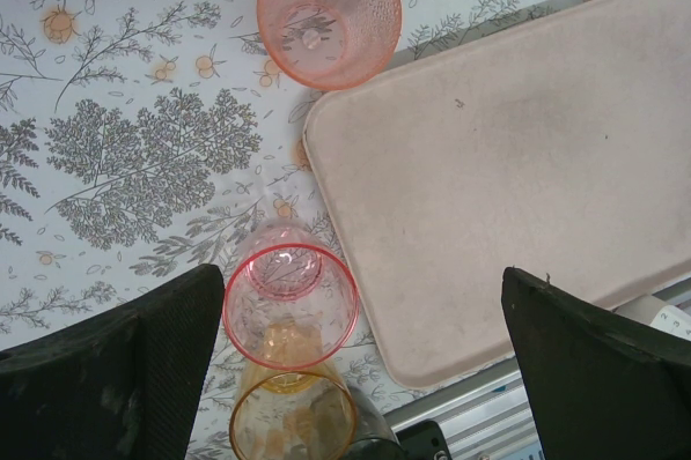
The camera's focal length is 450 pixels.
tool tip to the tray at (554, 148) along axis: 8 inches
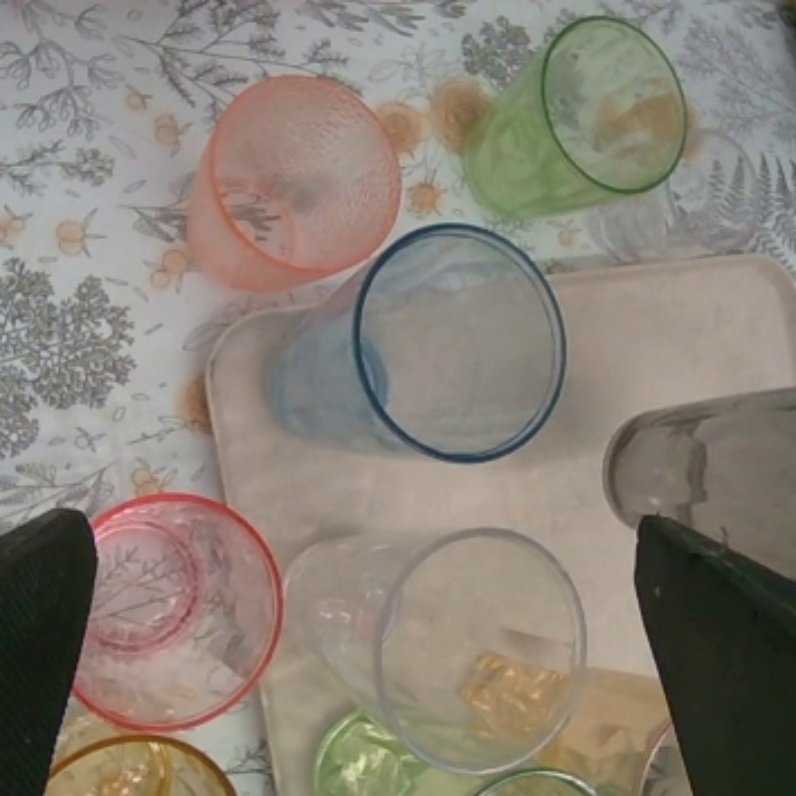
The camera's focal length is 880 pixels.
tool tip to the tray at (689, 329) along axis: 12 inches
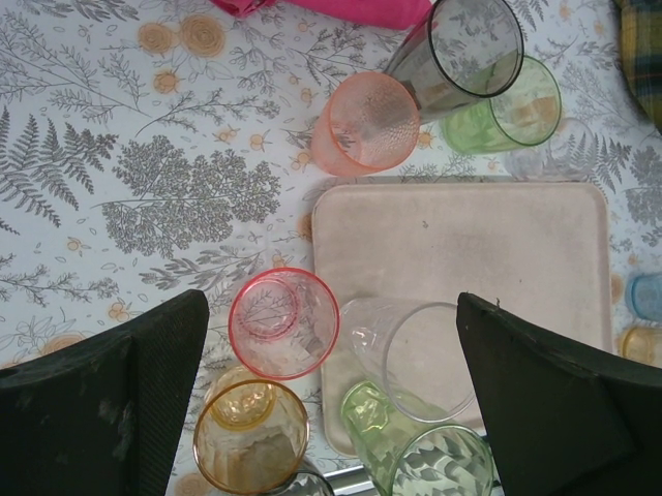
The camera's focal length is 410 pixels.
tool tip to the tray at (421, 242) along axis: 8 inches
